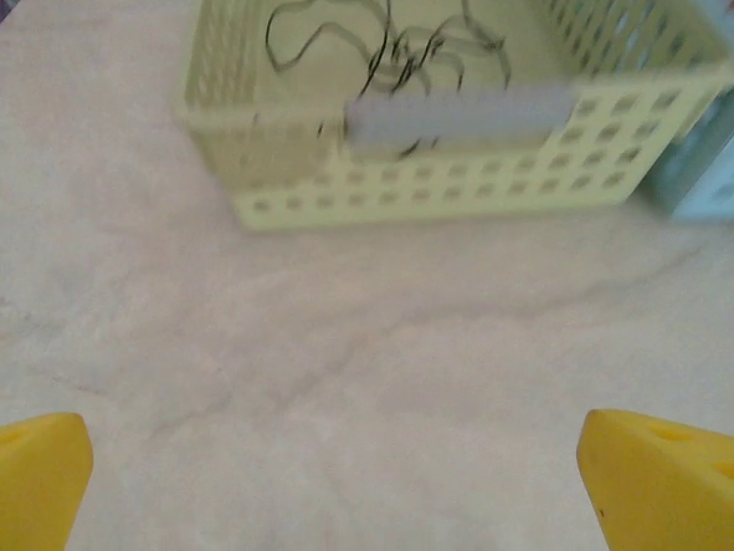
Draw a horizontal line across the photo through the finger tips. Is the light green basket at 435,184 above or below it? above
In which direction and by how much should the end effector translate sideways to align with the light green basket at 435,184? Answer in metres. 0.046 m to the right
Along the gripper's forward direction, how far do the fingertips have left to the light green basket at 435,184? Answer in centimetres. about 13.8 cm
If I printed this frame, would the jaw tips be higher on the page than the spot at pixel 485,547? yes
